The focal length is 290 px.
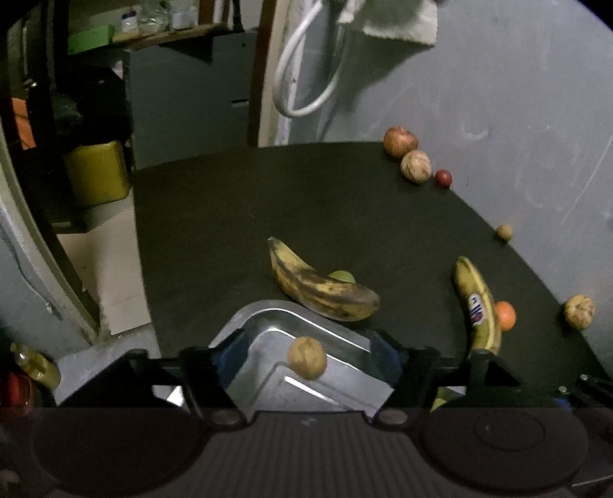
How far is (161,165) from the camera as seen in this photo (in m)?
0.345

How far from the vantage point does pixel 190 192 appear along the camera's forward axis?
0.316 meters

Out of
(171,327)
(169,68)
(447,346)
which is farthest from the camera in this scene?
(169,68)

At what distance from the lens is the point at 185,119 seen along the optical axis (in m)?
0.860

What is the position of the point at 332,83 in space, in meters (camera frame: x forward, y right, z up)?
(0.552, 0.050, 0.414)

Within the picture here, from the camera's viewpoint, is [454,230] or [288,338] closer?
[288,338]

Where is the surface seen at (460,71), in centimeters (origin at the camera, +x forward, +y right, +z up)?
(34.3, 25.0, 32.5)

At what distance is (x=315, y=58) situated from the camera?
1.822ft

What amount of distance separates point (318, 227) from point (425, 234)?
0.142 metres

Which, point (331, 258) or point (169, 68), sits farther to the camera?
point (169, 68)

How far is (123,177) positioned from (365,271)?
1552 millimetres

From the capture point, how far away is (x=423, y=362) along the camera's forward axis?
0.307 ft

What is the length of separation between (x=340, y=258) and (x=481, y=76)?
1.256 feet

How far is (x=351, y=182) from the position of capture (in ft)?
1.282

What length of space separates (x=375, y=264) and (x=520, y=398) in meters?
0.238

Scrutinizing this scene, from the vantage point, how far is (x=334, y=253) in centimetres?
29.0

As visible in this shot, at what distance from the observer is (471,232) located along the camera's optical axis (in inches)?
14.71
